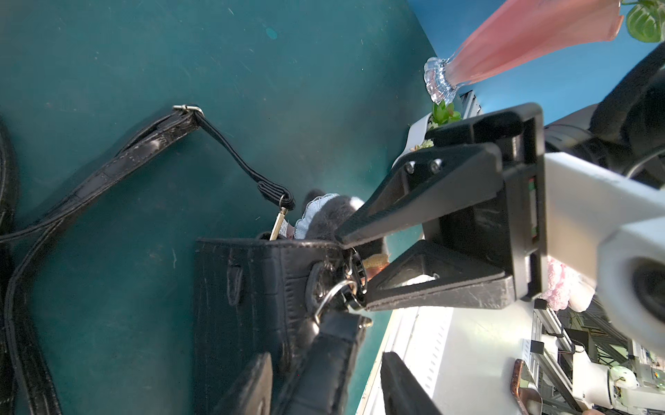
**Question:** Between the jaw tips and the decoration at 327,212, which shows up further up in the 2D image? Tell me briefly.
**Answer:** The decoration at 327,212 is further up in the 2D image.

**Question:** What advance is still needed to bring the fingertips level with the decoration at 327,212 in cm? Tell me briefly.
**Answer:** Approx. 10.6 cm.

